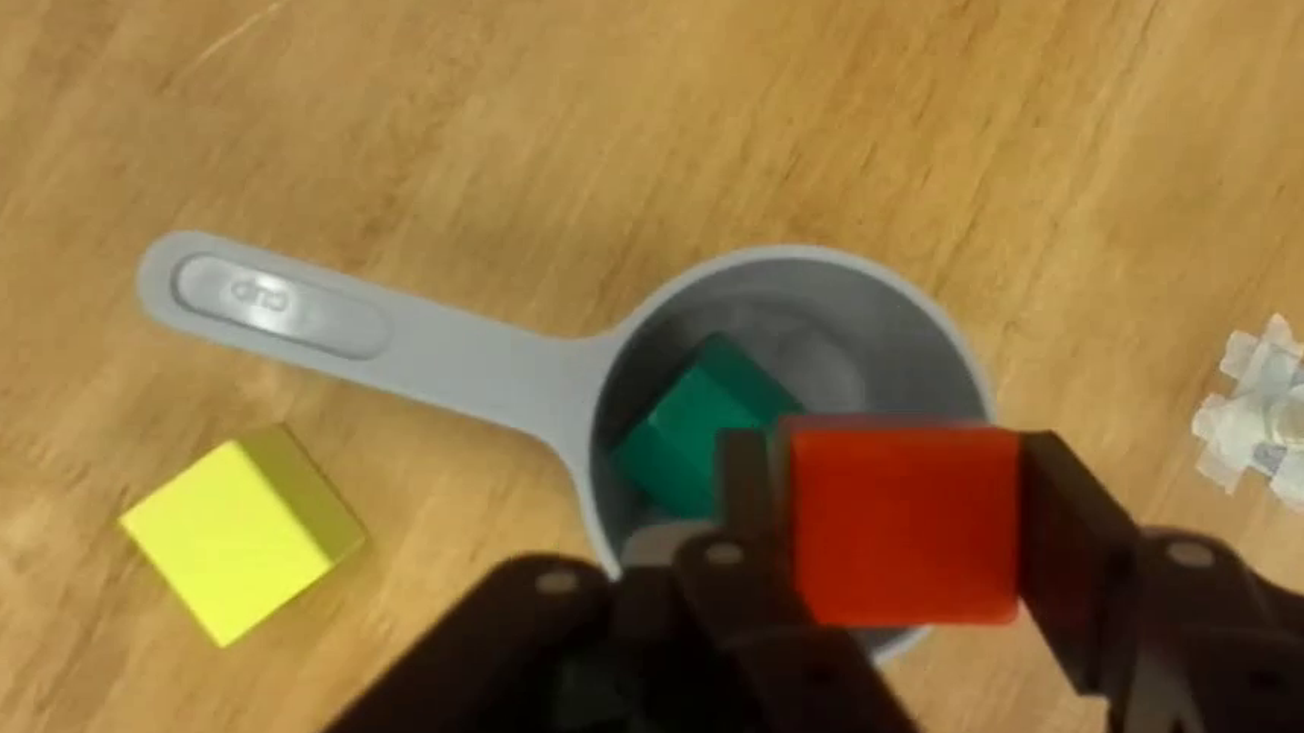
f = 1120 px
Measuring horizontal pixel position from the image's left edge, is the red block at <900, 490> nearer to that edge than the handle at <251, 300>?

No

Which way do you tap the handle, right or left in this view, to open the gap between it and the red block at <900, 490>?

Left

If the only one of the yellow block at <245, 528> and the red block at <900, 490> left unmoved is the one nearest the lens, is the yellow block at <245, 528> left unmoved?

No

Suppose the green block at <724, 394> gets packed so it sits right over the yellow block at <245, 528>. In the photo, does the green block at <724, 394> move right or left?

Left

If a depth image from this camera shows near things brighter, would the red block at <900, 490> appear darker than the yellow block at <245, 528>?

No

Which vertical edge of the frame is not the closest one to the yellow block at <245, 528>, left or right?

Right

